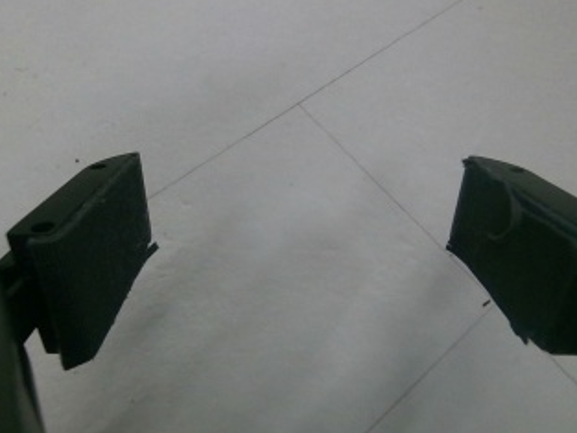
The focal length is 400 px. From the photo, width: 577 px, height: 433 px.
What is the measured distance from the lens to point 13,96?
13.9 cm

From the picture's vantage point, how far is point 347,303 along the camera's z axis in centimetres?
11.8

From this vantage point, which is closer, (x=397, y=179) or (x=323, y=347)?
(x=323, y=347)

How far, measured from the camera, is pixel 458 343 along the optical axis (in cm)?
11.6

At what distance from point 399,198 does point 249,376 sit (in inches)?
2.86

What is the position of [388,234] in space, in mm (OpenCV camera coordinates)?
(31, 6, 128)

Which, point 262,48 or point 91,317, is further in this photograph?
point 262,48

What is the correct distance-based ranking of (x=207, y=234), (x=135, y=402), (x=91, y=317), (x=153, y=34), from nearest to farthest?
(x=91, y=317) < (x=135, y=402) < (x=207, y=234) < (x=153, y=34)

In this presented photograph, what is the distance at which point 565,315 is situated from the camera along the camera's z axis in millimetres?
71

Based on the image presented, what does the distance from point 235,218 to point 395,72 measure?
8.5cm

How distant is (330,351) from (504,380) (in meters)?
0.049

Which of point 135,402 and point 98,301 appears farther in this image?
point 135,402

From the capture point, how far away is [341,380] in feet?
0.361

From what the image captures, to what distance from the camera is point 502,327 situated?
0.118m

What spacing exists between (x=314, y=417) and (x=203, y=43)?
136 millimetres

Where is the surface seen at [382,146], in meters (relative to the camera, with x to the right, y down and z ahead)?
(0.033, -0.024, 0.141)

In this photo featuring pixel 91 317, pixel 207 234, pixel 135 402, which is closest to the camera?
pixel 91 317

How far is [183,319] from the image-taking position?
4.45 inches

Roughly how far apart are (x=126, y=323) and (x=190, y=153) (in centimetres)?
5.8

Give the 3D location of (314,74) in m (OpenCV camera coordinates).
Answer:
(0.010, -0.054, 0.152)

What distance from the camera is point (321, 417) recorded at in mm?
106

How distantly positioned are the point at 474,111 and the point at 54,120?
0.151 metres

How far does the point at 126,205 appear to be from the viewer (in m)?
0.088
